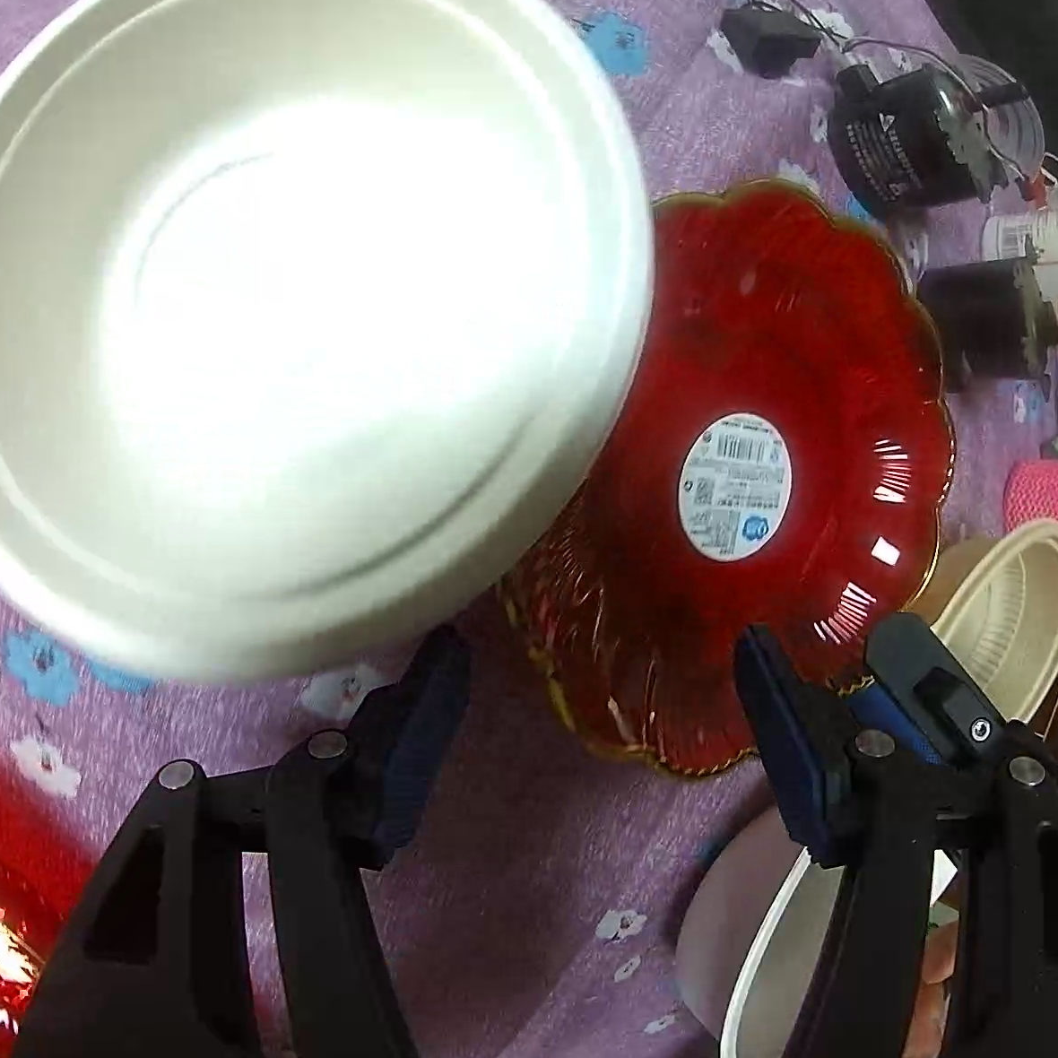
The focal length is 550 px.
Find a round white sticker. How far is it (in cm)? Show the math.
Pixel: (738, 487)
Opposite edges: (735, 413), (735, 560)
Apparent span = 560 - 413 = 147 px
True span: about 4.4 cm
Distance from the camera = focal length * true span / apparent span = 550 * 4.4 / 147 = 16.5 cm
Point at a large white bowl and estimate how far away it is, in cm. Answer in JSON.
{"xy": [270, 299], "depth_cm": 9.1}
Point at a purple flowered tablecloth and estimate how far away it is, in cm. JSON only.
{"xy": [530, 890], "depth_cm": 14.0}
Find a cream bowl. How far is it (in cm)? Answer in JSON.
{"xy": [1014, 603], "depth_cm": 24.8}
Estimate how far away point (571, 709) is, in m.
0.114
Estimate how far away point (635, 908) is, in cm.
16.3
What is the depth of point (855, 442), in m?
0.170
